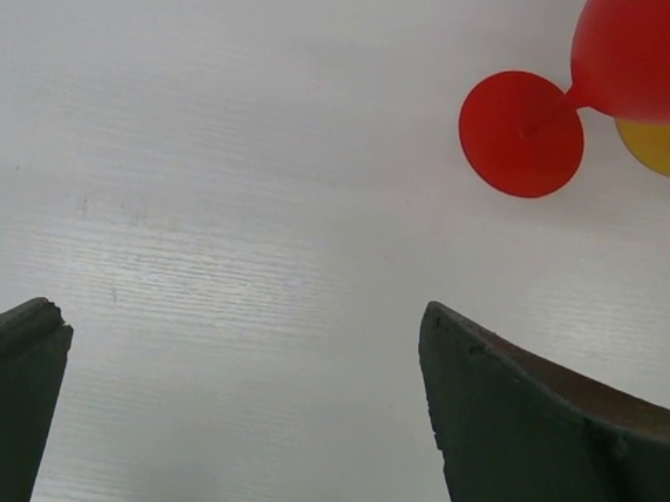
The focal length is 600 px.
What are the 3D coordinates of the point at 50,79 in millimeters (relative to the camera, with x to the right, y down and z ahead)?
(-153, -92, 301)

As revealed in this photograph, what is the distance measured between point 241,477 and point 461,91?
24.3cm

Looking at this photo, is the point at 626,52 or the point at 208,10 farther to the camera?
the point at 208,10

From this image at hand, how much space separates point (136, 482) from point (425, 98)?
256 mm

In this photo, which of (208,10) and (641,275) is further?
(641,275)

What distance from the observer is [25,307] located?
0.125m

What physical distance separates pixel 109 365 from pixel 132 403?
2.2cm

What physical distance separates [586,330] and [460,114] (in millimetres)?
137

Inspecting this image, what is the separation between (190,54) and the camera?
0.321 m

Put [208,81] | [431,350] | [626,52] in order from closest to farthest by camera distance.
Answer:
[431,350] < [626,52] < [208,81]

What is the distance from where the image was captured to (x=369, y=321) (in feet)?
1.044

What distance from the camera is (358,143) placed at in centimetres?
33.3

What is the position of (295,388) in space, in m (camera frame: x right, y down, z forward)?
(-0.021, 0.070, 0.304)

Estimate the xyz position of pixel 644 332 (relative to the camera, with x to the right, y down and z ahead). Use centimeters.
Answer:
(16.9, 4.5, 35.2)

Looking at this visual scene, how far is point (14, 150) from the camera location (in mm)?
291

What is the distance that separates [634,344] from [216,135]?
0.839 feet

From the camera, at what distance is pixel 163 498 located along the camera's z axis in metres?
0.281

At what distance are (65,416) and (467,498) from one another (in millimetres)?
225

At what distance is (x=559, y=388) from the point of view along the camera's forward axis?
9.4 cm

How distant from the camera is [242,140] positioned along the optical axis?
0.319 meters

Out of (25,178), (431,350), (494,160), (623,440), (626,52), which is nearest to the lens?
(623,440)

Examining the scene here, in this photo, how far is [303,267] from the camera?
315 mm

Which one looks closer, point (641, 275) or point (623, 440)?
point (623, 440)
